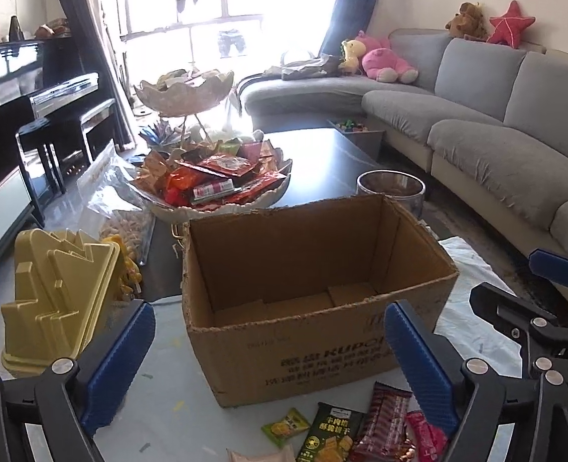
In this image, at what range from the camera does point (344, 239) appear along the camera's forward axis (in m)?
0.375

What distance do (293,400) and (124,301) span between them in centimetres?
24.8

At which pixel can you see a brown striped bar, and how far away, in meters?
(383, 429), 0.247 meters

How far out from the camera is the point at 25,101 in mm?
985

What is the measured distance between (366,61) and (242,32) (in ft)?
7.135

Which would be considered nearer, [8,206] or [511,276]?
[511,276]

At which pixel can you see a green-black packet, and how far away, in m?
(329,444), 0.245 m

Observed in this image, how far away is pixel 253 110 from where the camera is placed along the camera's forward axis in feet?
5.973

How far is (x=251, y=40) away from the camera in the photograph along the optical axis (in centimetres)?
352.2

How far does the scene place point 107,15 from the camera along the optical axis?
2.669 meters

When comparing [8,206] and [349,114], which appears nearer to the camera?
[8,206]

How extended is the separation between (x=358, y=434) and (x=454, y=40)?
2.312m

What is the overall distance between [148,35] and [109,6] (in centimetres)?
72.0

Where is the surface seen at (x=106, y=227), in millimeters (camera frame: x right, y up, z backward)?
(-282, 4, -435)

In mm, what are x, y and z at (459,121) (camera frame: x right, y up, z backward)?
(763, 457, -1112)

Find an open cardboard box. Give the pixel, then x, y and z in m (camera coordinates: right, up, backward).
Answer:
(302,343), at (0.015, -0.089, -0.234)

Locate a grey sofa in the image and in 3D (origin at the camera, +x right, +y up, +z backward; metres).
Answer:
(524, 157), at (0.827, 0.238, -0.798)

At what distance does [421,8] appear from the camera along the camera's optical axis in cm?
198.0

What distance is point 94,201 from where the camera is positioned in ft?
1.422

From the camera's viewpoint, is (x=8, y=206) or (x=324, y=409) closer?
(x=324, y=409)

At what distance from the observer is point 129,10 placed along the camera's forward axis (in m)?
2.872
